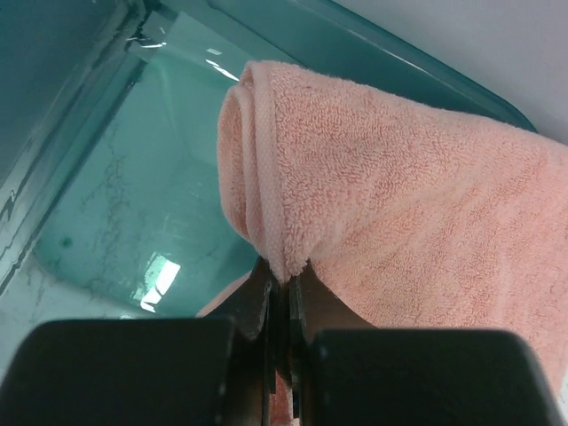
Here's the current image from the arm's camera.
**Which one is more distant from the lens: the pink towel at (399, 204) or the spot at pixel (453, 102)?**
My answer is the spot at pixel (453, 102).

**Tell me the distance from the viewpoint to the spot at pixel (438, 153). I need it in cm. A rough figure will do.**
Around 15cm.

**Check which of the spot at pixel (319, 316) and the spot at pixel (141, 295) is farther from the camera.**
The spot at pixel (141, 295) sits farther back.

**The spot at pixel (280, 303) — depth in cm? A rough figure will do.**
9cm, roughly.

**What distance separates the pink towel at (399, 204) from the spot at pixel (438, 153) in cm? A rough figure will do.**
About 3cm, straight-line.

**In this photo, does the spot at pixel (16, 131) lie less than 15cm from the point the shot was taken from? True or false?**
false

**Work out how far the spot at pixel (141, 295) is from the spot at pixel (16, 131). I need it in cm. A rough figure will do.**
The distance is about 14cm.

